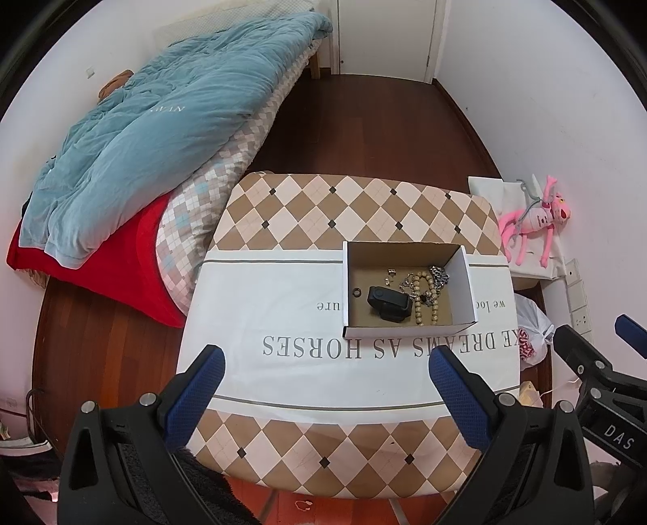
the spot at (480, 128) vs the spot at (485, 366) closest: the spot at (485, 366)
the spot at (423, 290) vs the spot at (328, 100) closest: the spot at (423, 290)
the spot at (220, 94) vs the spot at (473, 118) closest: the spot at (220, 94)
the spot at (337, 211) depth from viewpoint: 45.0 centimetres
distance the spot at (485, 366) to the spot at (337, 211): 37.6 centimetres
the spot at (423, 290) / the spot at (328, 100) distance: 168.3 centimetres
